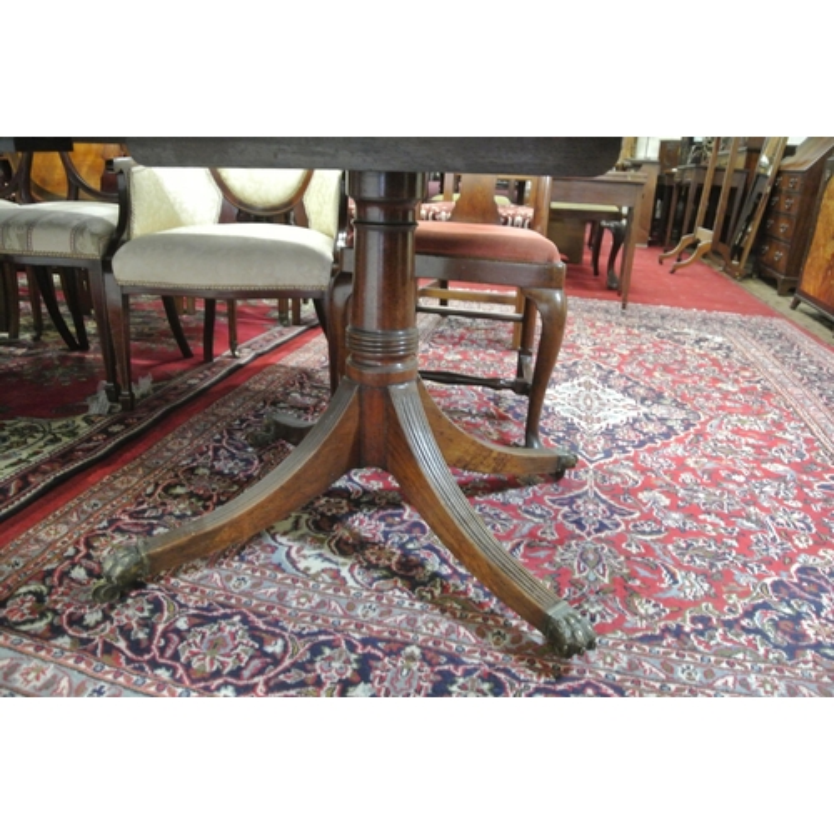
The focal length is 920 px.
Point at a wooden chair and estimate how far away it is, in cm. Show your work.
Pixel: (502, 271)
Edge pixels: (462, 177), (539, 447)
Span in the image = √((539 − 462)² + (447 − 177)²) = 281 px
Real span ≈ 66.3 cm
Depth = focal length × real span ÷ span in the image = 920 × 66.3 ÷ 281 = 217.1 cm
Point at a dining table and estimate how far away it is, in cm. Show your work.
Pixel: (384, 367)
Edge pixels: (394, 137), (454, 557)
Span in the image = √((454 − 394)² + (557 − 137)²) = 424 px
Real span ≈ 82.0 cm
Depth = focal length × real span ÷ span in the image = 920 × 82.0 ÷ 424 = 177.9 cm
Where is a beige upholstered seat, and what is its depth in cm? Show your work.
Pixel: (222, 247)
Edge pixels: (105, 276), (341, 209)
Span in the image = √((341 − 105)² + (276 − 209)²) = 245 px
Real span ≈ 61.4 cm
Depth = focal length × real span ÷ span in the image = 920 × 61.4 ÷ 245 = 230.6 cm
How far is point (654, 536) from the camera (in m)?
1.974
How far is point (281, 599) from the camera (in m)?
1.737
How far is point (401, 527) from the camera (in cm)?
195.3
